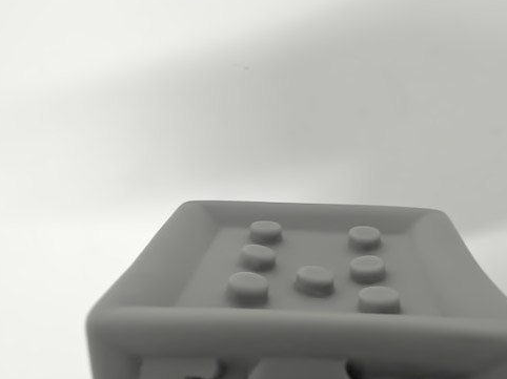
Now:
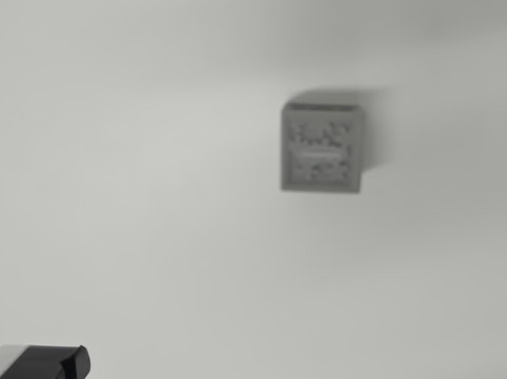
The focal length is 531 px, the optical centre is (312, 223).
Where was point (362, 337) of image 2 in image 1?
out of view
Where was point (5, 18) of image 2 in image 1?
out of view
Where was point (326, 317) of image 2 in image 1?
out of view
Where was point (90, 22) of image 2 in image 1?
out of view
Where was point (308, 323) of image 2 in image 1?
out of view
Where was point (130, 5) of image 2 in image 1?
out of view
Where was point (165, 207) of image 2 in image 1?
out of view
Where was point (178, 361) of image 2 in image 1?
out of view
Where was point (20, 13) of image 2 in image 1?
out of view
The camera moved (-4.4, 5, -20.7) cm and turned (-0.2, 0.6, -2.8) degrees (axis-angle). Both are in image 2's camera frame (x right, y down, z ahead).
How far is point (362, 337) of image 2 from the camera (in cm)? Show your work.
Match in image 1: out of view, so can't triangulate
Depth by eye: about 45.2 cm
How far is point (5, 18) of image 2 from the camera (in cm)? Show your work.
Match in image 1: out of view, so can't triangulate
Depth by eye: about 38.3 cm
